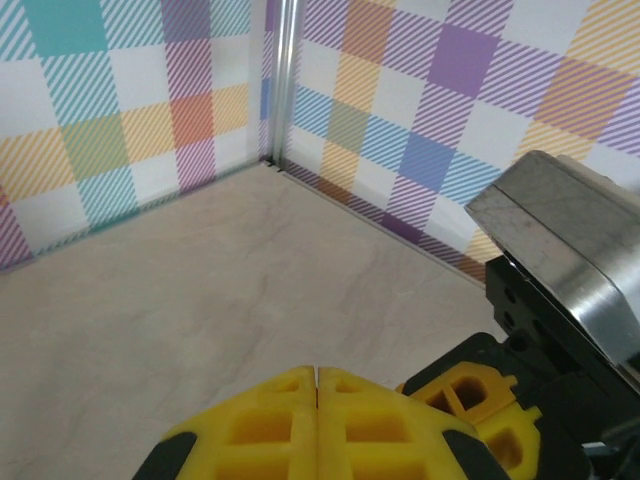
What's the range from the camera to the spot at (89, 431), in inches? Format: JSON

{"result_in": 16}

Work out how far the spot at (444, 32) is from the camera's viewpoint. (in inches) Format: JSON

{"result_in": 24}

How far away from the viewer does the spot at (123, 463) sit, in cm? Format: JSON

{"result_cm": 38}

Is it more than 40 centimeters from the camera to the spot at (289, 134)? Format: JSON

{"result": true}

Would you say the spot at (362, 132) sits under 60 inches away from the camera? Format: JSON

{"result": true}

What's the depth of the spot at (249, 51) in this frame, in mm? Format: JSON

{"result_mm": 727}

